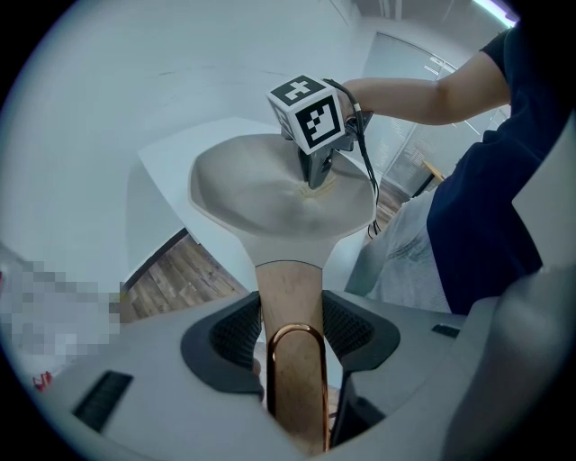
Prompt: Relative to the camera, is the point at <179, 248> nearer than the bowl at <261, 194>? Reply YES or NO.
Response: NO

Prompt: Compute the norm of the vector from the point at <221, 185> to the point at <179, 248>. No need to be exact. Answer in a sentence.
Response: The real-world distance between the point at <221, 185> and the point at <179, 248> is approximately 101 cm.

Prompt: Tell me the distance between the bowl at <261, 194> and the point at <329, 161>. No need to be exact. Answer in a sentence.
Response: The bowl at <261, 194> and the point at <329, 161> are 15 cm apart.

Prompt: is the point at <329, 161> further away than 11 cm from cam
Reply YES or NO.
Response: YES

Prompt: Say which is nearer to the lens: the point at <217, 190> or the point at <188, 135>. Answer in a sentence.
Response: Between the point at <217, 190> and the point at <188, 135>, the lens is nearest to the point at <217, 190>.

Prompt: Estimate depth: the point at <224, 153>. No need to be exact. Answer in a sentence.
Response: From the viewpoint of this photo, the point at <224, 153> is 24 cm away.

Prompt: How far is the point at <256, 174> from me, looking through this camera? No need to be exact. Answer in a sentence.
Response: The point at <256, 174> has a depth from the camera of 30 cm.

